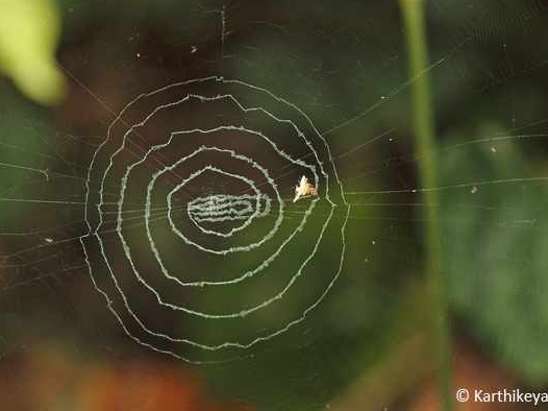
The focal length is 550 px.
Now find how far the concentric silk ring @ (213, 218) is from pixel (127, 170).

About 2.9 cm.

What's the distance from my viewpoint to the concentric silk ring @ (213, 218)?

The depth is 16.9 cm.

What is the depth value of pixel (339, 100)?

Somewhere near 15.8 cm.

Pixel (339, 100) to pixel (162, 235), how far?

Straight line: 6.7 cm.

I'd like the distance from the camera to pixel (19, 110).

Somewhere near 15.3 cm.

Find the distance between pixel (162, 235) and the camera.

It's 16.8 cm away.

